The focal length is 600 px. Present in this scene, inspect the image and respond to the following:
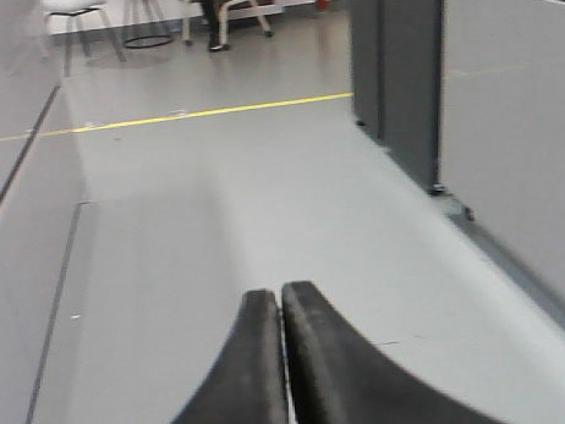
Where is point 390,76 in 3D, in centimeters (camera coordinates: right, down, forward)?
(40.8, -51.6, 232.5)

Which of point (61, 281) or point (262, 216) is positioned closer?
point (61, 281)

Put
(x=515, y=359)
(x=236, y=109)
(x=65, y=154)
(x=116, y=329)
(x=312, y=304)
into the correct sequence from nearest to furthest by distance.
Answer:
(x=312, y=304) → (x=515, y=359) → (x=116, y=329) → (x=65, y=154) → (x=236, y=109)

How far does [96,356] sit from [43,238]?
327mm

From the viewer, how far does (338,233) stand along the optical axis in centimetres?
192.0

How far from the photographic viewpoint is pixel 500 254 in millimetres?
1694

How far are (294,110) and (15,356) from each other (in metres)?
2.184

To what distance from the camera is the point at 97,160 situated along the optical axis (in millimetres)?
2659

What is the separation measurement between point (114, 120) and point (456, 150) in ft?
6.465

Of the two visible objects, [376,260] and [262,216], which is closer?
[376,260]

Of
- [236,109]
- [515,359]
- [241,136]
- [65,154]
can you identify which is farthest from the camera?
[236,109]

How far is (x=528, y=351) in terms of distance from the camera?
1.353 metres

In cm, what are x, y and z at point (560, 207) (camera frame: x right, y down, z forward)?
(58.2, -1.2, 133.7)

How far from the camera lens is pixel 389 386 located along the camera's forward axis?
78 mm

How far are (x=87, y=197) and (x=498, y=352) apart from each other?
62.03 inches

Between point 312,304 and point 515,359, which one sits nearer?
point 312,304

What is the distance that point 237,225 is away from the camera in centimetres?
201.4

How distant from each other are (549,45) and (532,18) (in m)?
0.085

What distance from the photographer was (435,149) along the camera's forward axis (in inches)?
80.88

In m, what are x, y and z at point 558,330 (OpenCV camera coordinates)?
(0.603, 0.260, 1.408)

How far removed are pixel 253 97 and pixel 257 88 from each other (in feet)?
0.565

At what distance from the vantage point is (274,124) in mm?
2916

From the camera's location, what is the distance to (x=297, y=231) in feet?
6.379
